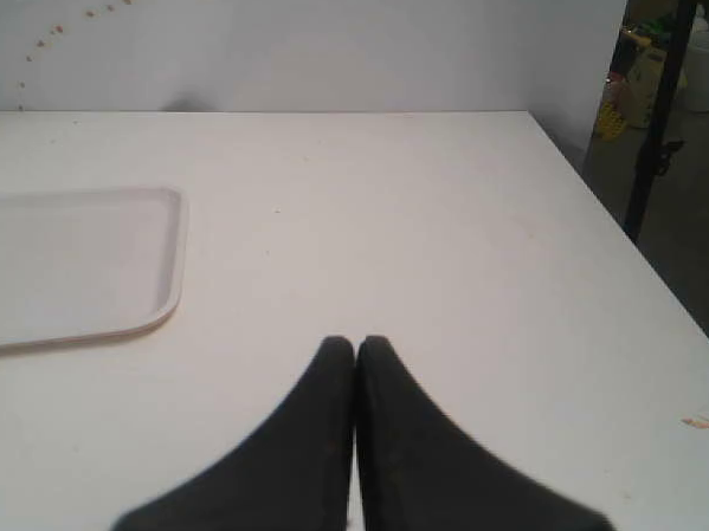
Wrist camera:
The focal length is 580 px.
From the lens, the spot at (310, 445) is about 0.076 meters away.
The spot at (249, 64) is more remote from the camera than the spot at (129, 204) by 0.156 meters.
The spot at (129, 204) and the spot at (310, 445) are 0.491 meters apart.
